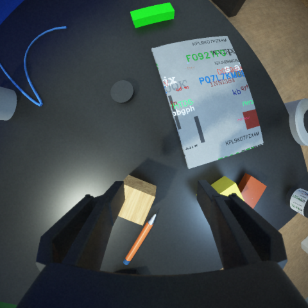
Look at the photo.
the book located at (208, 98) distance from the pen located at (140, 239):
24.2 centimeters.
lens-to-bottle located at (307, 204) distance:
17.3 centimeters.
distant one of the spot at (145, 121), the block located at (137, 199):
The spot at (145, 121).
estimated depth of the pen located at (140, 239):
24.2 centimeters.
camera-to-spot at (14, 257) distance:
28.9 centimeters.
